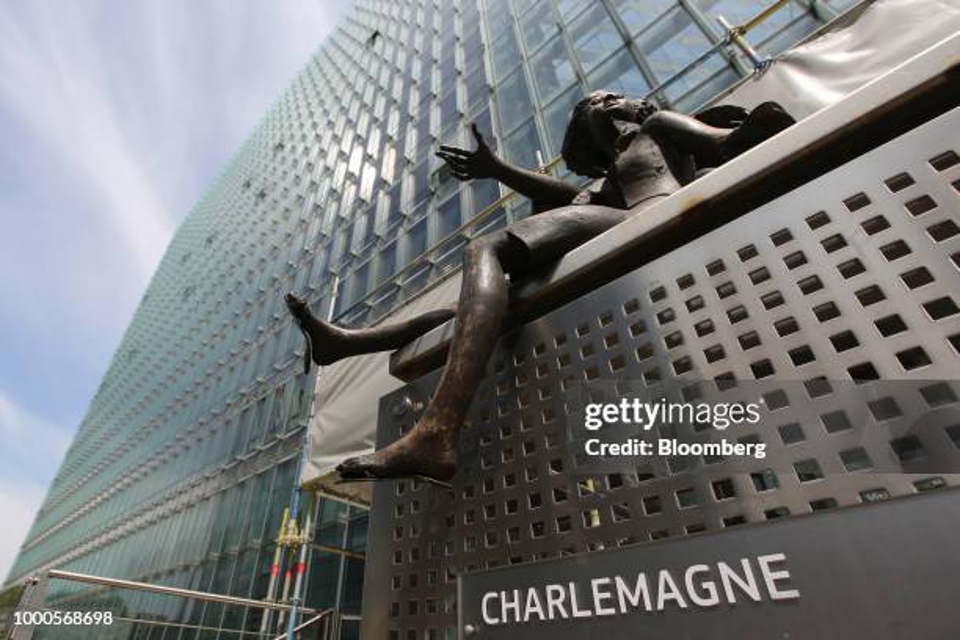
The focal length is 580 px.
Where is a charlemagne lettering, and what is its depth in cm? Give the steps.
Pixel: (643, 592)
Edges: (480, 607), (788, 576)
Size in pixels = √((788 - 480)² + (607 - 576)²) = 310 px
Actual size ≈ 60.0 cm
Depth = focal length · actual size / size in pixels = 580 · 60.0 / 310 = 112.3 cm
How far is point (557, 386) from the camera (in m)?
1.587
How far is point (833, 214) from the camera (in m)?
1.326
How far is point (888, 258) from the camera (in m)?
1.218
